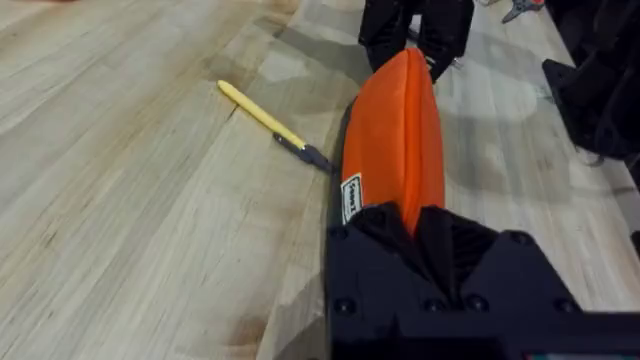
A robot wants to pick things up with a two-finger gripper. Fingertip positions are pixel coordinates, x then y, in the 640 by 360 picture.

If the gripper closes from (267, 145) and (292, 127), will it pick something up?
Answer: Yes

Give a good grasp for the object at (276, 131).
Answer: [[258, 134], [281, 120]]

